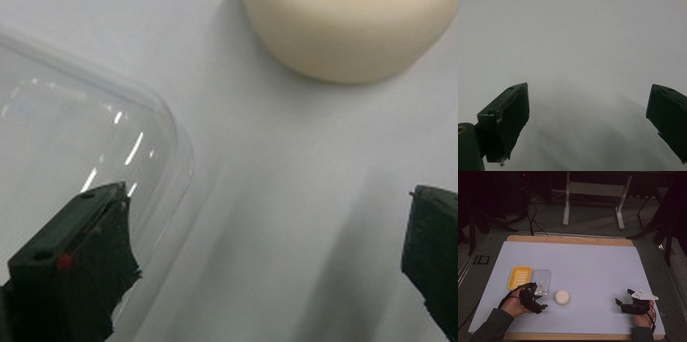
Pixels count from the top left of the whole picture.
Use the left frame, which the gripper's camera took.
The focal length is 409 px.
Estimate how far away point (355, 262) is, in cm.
12.6
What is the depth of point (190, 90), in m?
0.15
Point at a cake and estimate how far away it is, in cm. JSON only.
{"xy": [357, 15], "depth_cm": 10.3}
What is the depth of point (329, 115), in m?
0.14
